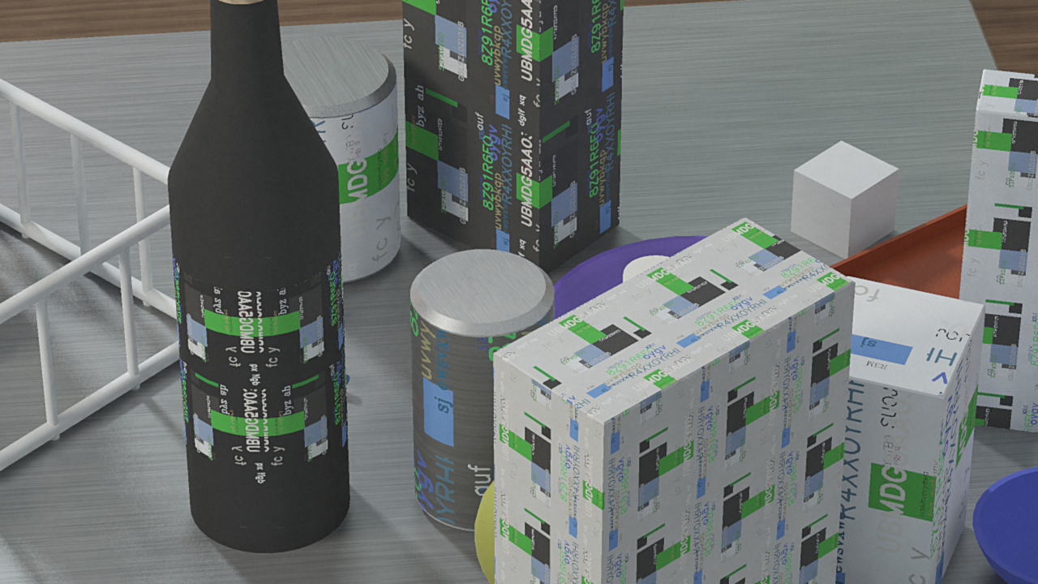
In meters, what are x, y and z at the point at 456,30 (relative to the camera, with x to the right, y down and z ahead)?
(-0.031, -0.131, 1.788)

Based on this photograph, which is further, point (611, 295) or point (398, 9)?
point (398, 9)

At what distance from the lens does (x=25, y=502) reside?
1.689 metres

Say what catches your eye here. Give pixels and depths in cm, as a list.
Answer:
- can (459,370): 161.2 cm

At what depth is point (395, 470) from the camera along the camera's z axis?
67.27 inches

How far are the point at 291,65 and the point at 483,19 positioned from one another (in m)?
0.104

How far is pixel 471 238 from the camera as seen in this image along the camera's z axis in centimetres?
185.6

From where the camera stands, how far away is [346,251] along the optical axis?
5.962 ft

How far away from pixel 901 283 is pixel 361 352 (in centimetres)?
28.1

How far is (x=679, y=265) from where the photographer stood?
1.493 metres

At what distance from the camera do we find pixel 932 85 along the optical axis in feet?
6.525

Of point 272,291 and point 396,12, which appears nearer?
point 272,291

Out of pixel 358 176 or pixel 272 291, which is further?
pixel 358 176

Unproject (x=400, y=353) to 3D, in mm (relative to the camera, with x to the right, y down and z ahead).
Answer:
(-60, 31, 1785)

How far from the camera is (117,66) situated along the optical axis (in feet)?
6.578

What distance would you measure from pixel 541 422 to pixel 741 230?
0.455 ft

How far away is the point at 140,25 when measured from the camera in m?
3.598

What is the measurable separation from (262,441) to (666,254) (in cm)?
29.3
